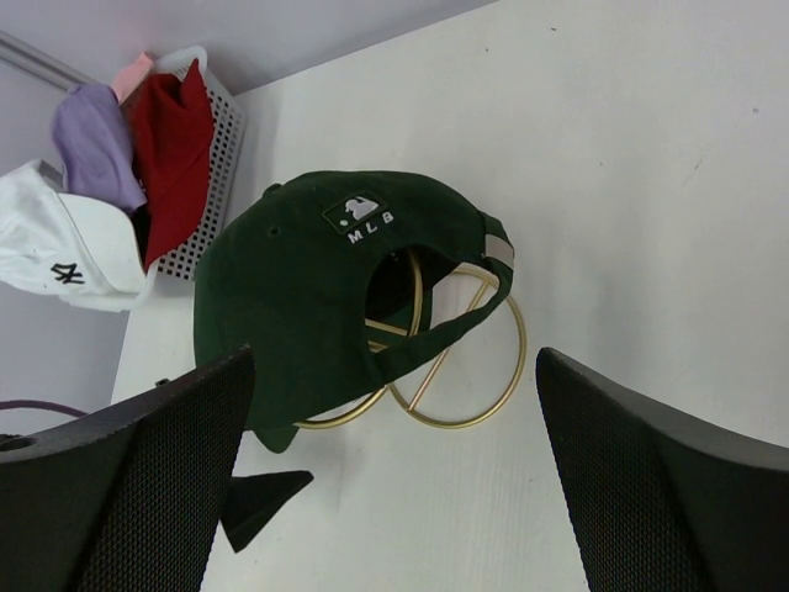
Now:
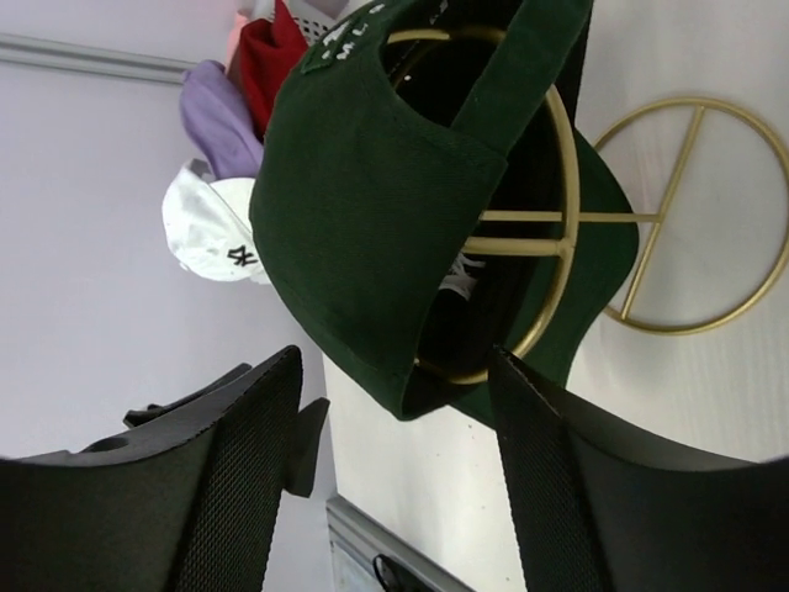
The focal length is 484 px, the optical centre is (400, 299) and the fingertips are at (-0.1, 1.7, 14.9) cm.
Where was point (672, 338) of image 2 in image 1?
[439, 429]
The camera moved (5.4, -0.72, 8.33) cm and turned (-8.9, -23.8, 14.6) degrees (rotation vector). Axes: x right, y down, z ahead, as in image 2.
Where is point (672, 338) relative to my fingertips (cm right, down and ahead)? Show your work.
In image 1: (439, 429)
Lens distortion: small
Without the rotation = (439, 429) rotated by (8.9, 23.8, -14.6) degrees = (683, 320)
Shift in y = 320 − 338 = -18 px
Pixels from centre = 320 − 299 = 21 px
Depth = (focal length × move down − pixels from centre × move ahead) / shift = (484 × (-0.72) − 21 × 8.33) / (-18) = (-348.48 − 174.93) / (-18) = -523.41 / (-18) = 29.1 cm
Right of the camera ≈ 16.6 cm
Down from the camera ≈ 2.4 cm
Offset = (right, down, depth) − fingertips = (16.6, 2.4, 29.1) − (-0.1, 1.7, 14.9) = (16.7, 0.7, 14.2) cm
If I closed now, would that point be between the fingertips? no
